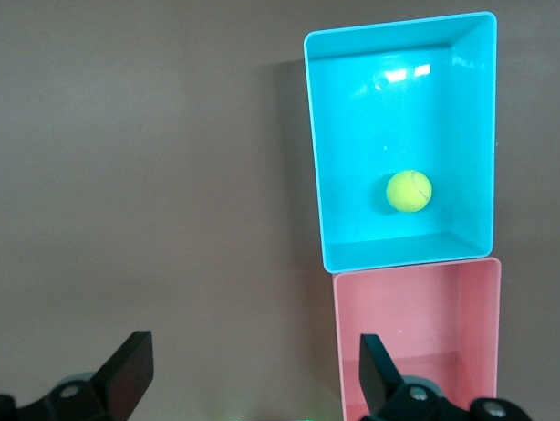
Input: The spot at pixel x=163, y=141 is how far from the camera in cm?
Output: approx. 56.0 cm
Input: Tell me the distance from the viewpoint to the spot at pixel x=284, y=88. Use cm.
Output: approx. 54.3 cm
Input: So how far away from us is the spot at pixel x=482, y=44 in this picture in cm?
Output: approx. 44.8 cm
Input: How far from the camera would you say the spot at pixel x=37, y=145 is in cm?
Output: approx. 56.2 cm
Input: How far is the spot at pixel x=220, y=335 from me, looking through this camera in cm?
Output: approx. 62.6 cm
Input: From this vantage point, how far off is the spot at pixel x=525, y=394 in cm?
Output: approx. 64.7 cm
